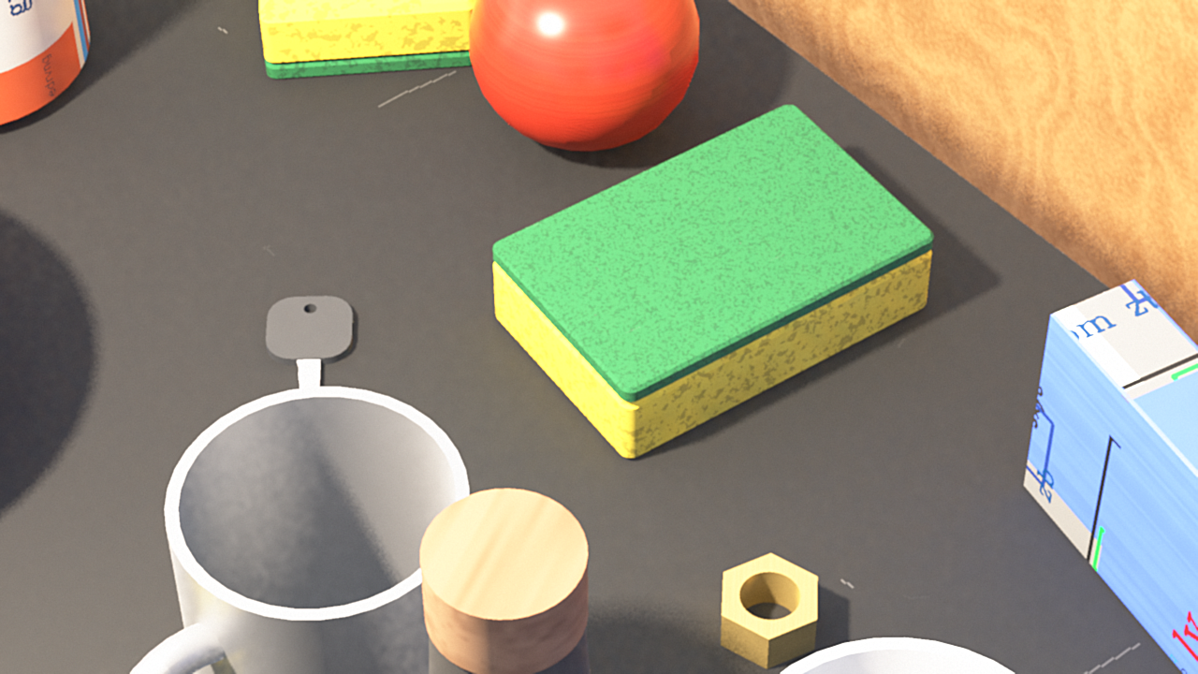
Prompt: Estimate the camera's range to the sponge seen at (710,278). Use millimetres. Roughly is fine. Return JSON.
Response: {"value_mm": 842}

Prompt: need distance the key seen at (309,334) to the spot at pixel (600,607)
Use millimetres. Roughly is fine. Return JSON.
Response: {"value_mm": 134}

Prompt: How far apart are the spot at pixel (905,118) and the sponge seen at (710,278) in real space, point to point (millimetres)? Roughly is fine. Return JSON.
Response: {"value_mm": 585}

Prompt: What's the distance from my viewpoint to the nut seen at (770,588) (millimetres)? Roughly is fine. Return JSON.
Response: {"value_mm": 794}

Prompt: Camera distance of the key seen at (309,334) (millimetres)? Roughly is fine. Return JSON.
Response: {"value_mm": 866}

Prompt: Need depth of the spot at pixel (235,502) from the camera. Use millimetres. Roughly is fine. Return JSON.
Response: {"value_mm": 712}

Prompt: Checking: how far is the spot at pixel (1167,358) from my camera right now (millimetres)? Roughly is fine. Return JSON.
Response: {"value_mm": 763}

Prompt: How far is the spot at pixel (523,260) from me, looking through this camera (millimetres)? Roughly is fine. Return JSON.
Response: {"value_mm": 847}

